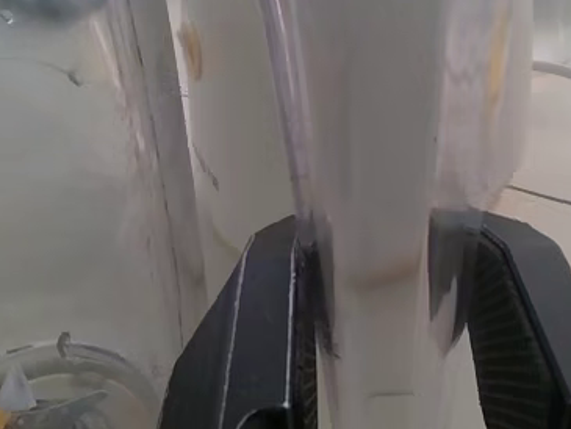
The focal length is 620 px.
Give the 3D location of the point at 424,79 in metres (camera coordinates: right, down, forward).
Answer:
(0.015, -0.015, 0.067)

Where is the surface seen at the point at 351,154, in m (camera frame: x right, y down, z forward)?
(0.008, -0.007, 0.071)

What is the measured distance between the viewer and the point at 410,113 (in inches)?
2.68

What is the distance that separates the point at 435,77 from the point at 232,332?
0.116 feet

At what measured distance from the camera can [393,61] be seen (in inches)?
2.59

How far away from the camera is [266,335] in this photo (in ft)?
0.215

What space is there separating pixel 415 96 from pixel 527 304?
2.6cm

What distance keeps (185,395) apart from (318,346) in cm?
3.1

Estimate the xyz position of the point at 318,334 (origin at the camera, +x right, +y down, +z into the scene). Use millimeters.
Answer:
(5, 17, 87)

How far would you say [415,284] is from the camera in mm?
78

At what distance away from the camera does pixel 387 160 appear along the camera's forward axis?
0.071 meters

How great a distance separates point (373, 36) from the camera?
0.065 metres

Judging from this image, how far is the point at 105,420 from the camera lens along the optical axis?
163 millimetres

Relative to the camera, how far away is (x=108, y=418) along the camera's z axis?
163 mm

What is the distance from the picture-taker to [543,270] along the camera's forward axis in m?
0.071

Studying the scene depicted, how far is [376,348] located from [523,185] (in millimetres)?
210
